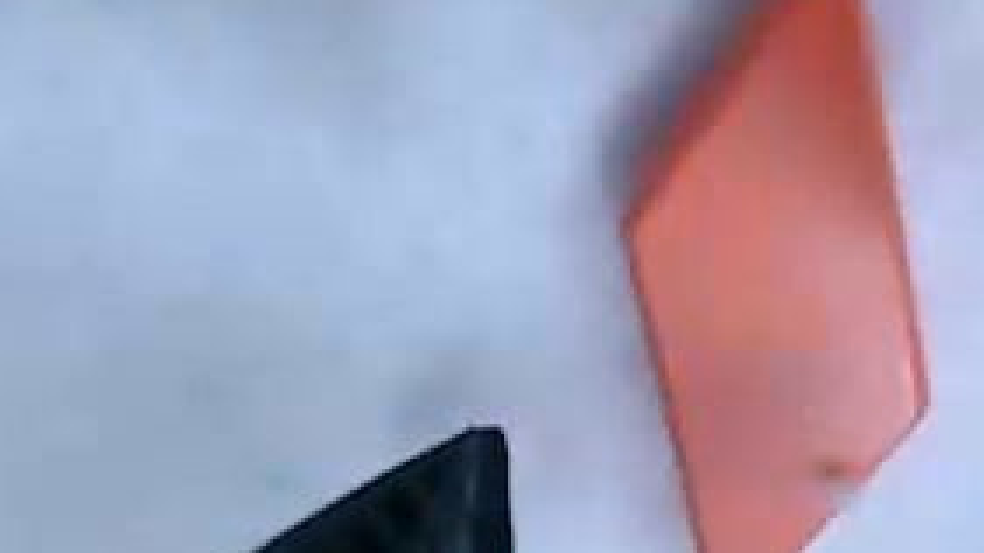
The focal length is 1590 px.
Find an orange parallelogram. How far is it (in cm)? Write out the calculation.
Position in the image: (782, 278)
Endpoints: (634, 290), (906, 242)
Size in pixels = √((906 - 634)² + (290 - 242)²) = 276 px
True size ≈ 2.8 cm
Distance = focal length × true size / size in pixels = 1590 × 2.8 / 276 = 16.1 cm
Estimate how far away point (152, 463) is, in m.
0.174
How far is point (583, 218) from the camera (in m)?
0.160
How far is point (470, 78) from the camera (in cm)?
15.3
